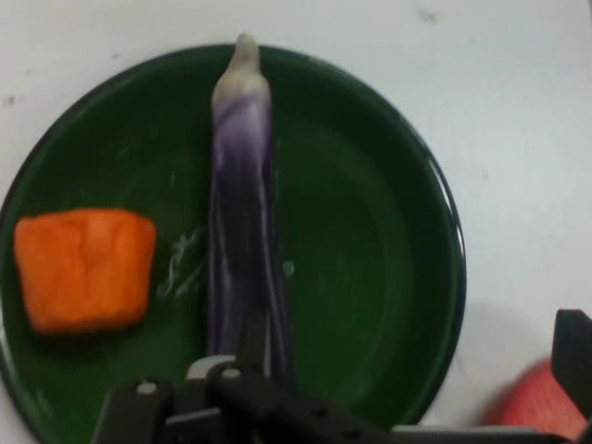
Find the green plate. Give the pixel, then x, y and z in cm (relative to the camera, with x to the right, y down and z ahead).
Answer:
(377, 223), at (4.0, 0.1, 31.4)

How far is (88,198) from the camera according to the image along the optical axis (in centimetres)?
32.3

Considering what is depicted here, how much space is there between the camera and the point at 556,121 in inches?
12.91

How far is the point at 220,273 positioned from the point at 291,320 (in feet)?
0.136

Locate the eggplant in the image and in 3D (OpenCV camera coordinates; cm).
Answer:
(244, 223), at (-2.4, 0.0, 29.5)

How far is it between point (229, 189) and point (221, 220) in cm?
1.5

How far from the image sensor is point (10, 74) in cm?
34.9

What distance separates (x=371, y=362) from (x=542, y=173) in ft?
0.421

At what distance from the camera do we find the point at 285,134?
0.327m

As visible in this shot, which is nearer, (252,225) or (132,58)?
(252,225)

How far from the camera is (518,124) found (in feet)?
1.078

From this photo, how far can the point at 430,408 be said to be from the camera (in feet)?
0.982

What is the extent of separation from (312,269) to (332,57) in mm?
116

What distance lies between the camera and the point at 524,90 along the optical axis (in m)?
0.333

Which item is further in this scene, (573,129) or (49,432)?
(573,129)

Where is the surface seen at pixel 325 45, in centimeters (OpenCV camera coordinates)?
(1.6, -9.6, 34.5)

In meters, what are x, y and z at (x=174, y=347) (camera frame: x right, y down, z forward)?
(-0.058, 0.059, 0.306)

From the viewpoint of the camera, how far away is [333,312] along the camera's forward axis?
30.7 cm
